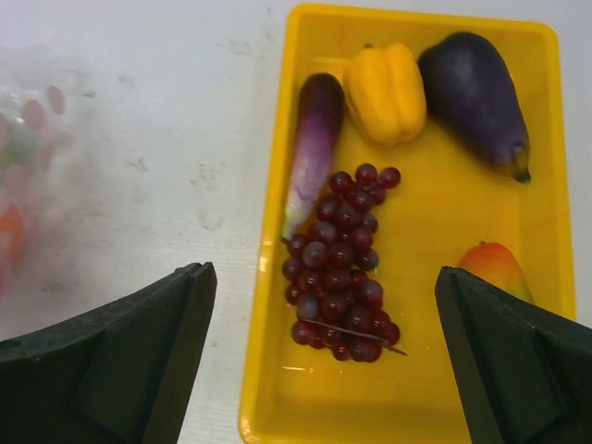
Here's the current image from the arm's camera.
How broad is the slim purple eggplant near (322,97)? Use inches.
1.3 inches
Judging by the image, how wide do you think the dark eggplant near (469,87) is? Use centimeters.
6.6 centimeters
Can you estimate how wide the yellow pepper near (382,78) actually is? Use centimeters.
6.7 centimeters
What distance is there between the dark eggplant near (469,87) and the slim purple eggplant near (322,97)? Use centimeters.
12.8 centimeters
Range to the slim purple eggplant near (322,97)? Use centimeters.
35.8 centimeters
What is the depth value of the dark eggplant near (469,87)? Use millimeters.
344 millimeters
